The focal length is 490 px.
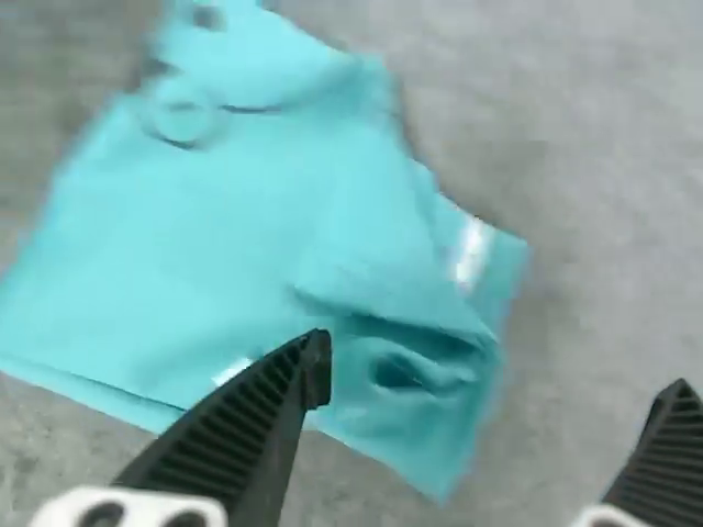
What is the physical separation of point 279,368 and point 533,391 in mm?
160

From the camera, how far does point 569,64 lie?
0.811 feet

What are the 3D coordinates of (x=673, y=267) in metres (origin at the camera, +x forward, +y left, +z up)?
(0.260, -0.162, -0.002)

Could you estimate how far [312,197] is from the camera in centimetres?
18.9

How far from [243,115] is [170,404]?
107 mm

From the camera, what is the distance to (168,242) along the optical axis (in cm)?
17.7

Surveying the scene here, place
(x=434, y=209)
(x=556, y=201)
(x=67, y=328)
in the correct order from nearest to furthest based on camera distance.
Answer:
1. (x=67, y=328)
2. (x=434, y=209)
3. (x=556, y=201)

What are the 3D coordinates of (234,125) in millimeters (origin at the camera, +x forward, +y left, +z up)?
(183, 47, 51)

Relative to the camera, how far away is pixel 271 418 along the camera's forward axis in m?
0.098

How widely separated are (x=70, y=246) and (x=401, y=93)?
0.480 ft

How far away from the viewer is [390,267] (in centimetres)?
18.5

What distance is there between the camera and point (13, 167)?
18.0cm

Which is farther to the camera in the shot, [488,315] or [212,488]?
[488,315]

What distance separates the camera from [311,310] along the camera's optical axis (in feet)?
0.606

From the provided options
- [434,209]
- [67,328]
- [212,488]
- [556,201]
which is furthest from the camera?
[556,201]

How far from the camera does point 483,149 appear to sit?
0.762 feet

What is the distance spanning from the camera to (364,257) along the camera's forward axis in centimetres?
18.5

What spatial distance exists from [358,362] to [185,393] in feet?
0.204

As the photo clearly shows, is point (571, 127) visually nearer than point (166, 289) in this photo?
No

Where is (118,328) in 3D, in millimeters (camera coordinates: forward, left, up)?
(171, 84, -22)

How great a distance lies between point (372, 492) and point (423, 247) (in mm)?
108

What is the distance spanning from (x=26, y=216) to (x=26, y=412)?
71 millimetres

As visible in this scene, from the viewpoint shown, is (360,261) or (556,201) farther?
(556,201)
